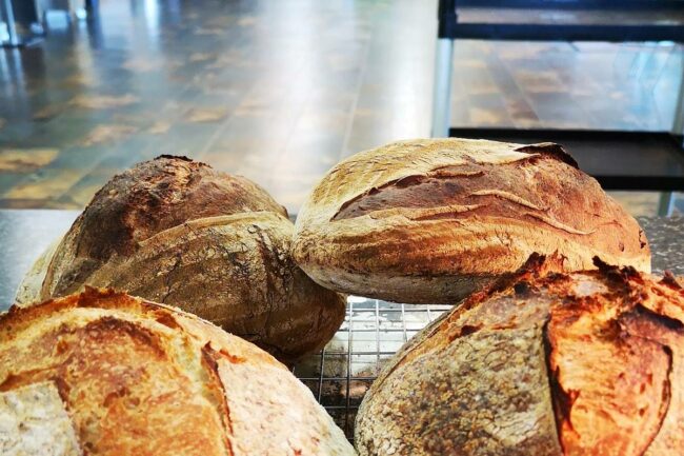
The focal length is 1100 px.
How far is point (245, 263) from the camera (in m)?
0.838
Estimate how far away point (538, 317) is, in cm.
68.0
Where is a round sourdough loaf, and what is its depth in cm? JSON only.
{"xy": [457, 218], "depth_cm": 78.8}
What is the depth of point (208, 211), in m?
0.859
